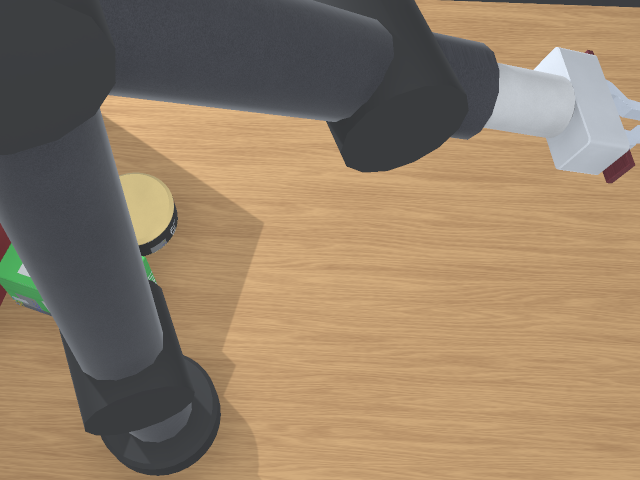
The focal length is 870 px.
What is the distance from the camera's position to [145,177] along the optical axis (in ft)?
2.926

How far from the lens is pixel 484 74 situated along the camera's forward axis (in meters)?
0.539

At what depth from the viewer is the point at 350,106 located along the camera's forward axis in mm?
487

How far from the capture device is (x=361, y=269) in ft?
2.896

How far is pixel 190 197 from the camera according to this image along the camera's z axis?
92.1 cm

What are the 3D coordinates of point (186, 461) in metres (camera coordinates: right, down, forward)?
(-0.118, 0.197, 0.773)

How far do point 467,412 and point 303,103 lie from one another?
0.453 metres

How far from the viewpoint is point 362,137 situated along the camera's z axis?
0.511 meters

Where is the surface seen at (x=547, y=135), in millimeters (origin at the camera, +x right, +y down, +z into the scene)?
(156, -72, 596)

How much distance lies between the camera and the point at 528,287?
873mm

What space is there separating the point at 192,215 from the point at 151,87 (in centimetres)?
54.3

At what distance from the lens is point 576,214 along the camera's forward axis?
90.9 centimetres

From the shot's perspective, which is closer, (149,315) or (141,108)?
(149,315)

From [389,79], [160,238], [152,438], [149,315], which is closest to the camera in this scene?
[389,79]

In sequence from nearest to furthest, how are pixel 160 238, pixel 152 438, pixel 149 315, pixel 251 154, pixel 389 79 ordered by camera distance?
1. pixel 389 79
2. pixel 149 315
3. pixel 152 438
4. pixel 160 238
5. pixel 251 154

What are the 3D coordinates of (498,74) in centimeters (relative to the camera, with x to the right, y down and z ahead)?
(11.2, -10.3, 54.4)

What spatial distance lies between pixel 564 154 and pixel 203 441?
402mm

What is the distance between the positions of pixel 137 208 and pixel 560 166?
1.467 ft

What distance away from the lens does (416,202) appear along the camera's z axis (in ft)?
3.008

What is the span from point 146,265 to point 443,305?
0.959ft

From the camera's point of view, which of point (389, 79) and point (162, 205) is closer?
point (389, 79)

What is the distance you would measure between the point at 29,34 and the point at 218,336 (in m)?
0.588
